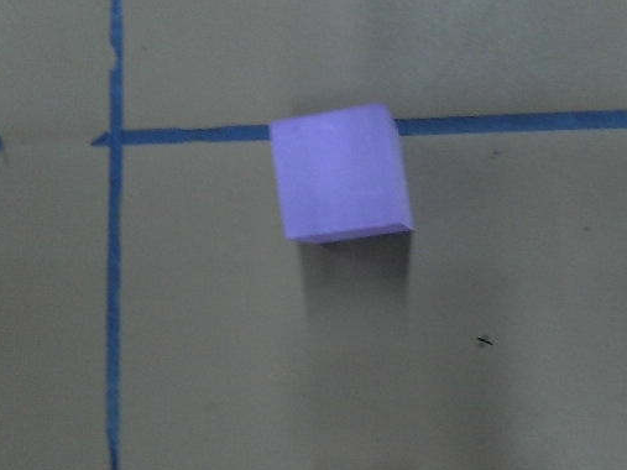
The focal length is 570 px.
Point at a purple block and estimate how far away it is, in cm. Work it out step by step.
Pixel: (338, 160)
Opposite edges: (278, 183), (402, 165)
Span in pixels = sqrt((402 - 278)^2 + (183 - 165)^2) = 125 px
True span ≈ 6.6 cm
Depth = focal length * true span / span in pixels = 570 * 6.6 / 125 = 30.1 cm
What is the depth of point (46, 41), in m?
0.390
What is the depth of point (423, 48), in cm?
33.8
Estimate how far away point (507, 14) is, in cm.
32.8
